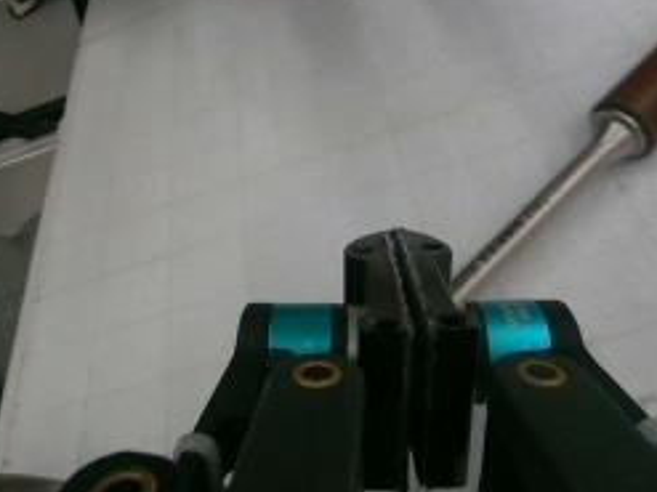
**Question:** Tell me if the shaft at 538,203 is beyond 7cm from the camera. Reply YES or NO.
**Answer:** YES

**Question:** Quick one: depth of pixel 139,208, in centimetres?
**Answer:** Approx. 18.6cm

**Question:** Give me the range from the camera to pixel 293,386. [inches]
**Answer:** Approx. 2.6in

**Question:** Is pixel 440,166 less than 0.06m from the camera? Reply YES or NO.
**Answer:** NO

